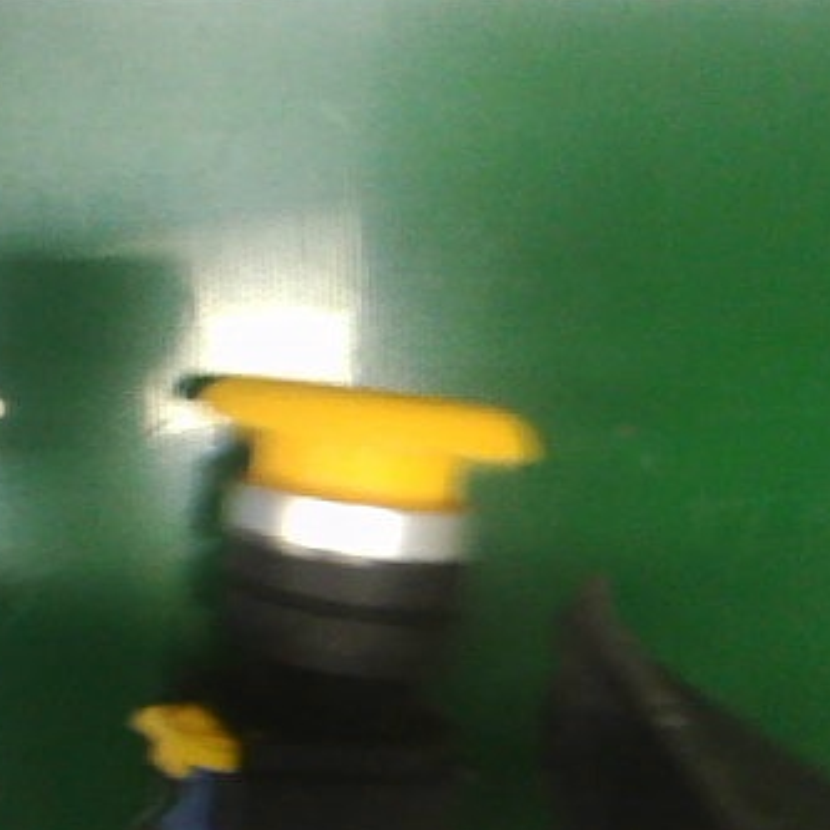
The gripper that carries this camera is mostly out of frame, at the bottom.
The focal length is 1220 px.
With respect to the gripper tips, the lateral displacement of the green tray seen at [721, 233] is 6.0 cm to the right.
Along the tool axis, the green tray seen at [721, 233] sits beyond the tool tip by 5.5 cm.
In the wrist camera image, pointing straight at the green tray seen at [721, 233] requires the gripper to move up.
